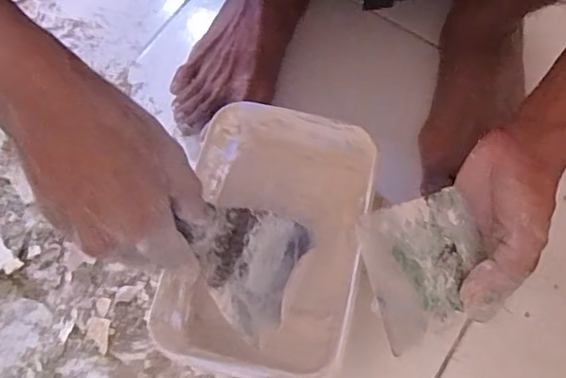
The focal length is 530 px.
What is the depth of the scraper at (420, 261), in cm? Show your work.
Edges: (375, 210), (417, 344)
True size: about 8.5 cm
Size in the image = sqrt((417 - 375)^2 + (344 - 210)^2) = 140 px
Distance from the camera = focal length * true size / size in the image = 530 * 8.5 / 140 = 32.2 cm
